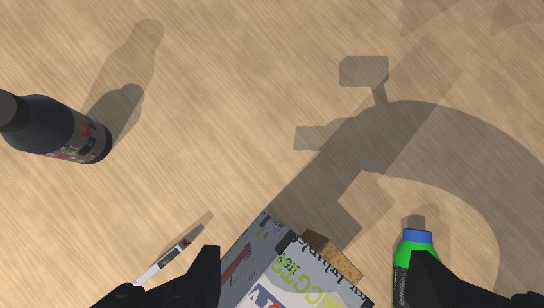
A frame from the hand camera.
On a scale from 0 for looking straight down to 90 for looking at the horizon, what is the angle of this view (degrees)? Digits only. 11
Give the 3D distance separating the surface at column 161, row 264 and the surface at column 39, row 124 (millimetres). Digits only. 161
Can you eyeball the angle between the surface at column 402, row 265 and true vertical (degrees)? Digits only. 20
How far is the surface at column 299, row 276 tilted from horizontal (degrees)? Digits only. 0
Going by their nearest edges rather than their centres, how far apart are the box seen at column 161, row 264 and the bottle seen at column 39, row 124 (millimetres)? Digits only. 133
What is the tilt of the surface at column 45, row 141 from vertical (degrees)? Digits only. 27
